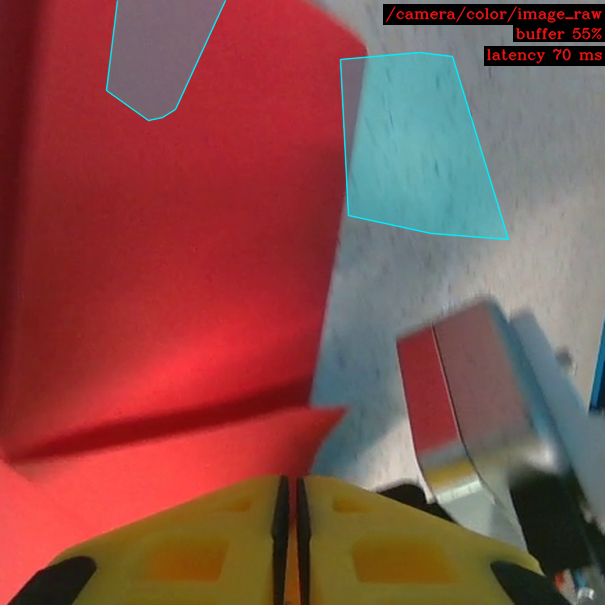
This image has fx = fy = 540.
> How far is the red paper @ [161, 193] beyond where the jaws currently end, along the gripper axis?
4.8 centimetres
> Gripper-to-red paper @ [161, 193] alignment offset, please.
left 2.9 centimetres and up 4.1 centimetres
